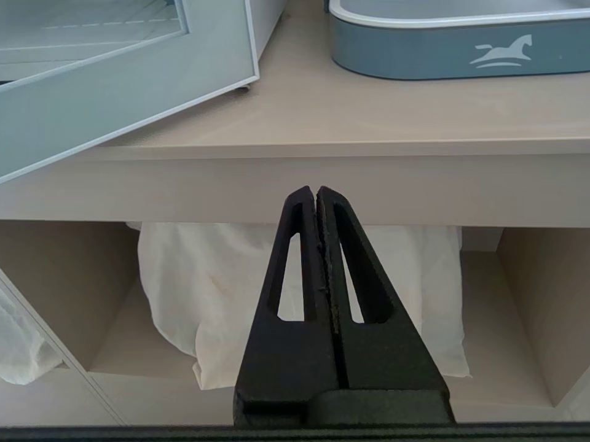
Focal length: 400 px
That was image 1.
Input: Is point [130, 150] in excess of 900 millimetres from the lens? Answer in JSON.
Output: {"answer": false}
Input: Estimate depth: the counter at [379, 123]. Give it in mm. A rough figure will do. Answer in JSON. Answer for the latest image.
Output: {"answer_mm": 365}
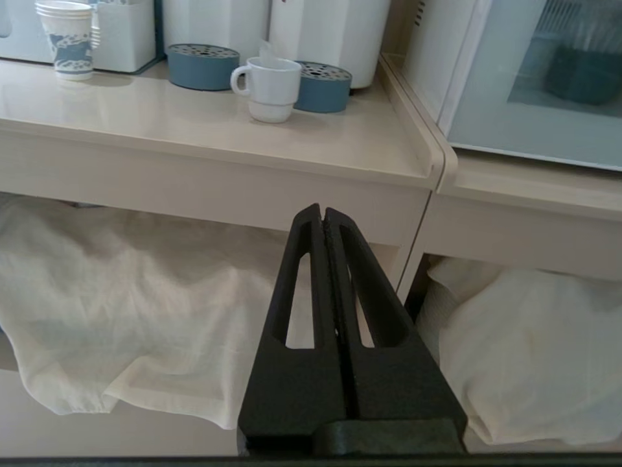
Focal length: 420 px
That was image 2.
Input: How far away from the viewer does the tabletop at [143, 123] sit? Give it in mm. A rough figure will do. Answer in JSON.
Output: {"answer_mm": 519}
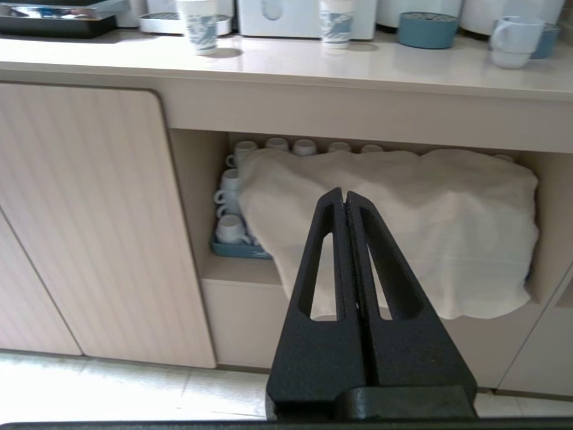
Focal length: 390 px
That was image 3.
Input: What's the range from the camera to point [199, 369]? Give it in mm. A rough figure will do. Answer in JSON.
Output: {"answer_mm": 1174}
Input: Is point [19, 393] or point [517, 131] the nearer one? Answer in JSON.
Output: {"answer": "point [517, 131]"}
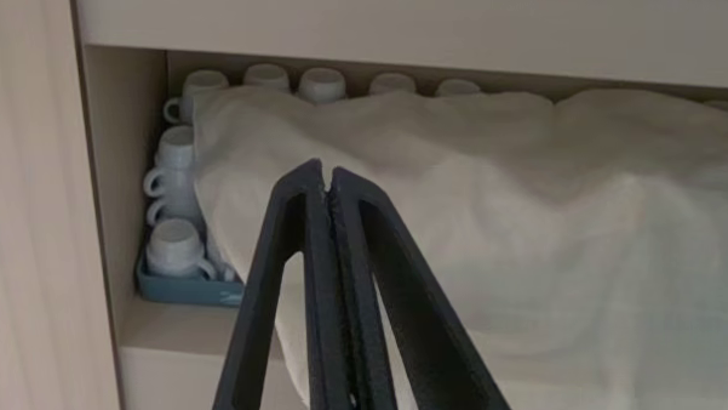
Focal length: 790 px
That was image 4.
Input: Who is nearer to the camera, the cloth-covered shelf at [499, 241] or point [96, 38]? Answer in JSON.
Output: {"answer": "point [96, 38]"}
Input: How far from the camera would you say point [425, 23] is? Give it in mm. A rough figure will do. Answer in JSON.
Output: {"answer_mm": 678}
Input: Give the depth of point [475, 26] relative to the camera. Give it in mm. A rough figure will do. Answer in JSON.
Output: {"answer_mm": 681}
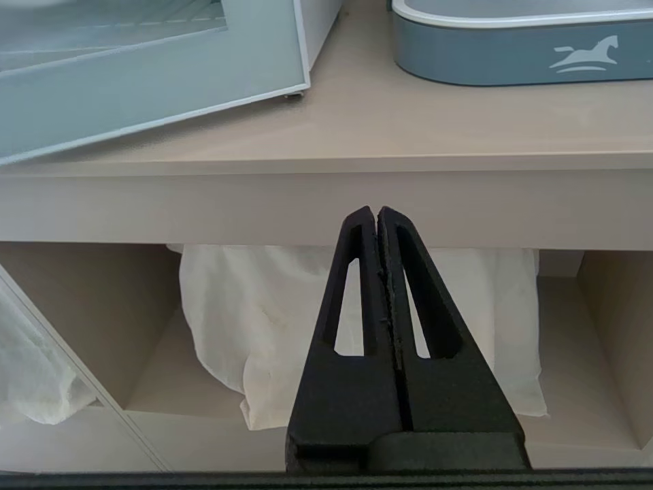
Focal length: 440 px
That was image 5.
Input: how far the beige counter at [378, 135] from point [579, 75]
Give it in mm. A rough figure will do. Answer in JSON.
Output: {"answer_mm": 201}
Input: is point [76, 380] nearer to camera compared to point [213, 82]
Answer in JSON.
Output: {"answer": false}
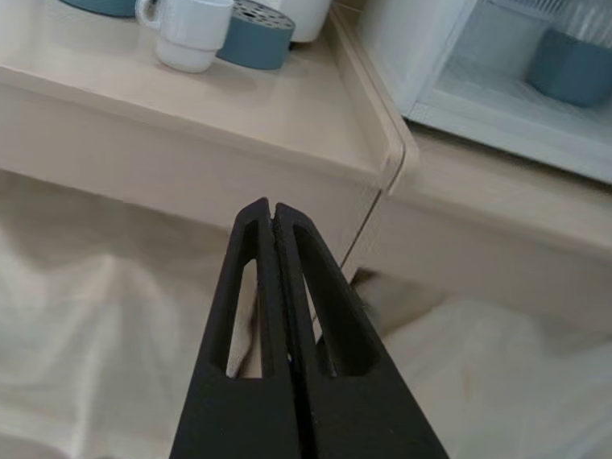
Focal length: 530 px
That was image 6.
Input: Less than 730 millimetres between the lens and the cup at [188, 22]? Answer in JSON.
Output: {"answer": true}
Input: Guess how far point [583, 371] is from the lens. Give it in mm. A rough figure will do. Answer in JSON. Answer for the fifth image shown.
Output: {"answer_mm": 705}
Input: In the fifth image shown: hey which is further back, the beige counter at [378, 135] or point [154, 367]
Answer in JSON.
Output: {"answer": "point [154, 367]"}
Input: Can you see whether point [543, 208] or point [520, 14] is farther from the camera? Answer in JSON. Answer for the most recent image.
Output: {"answer": "point [520, 14]"}
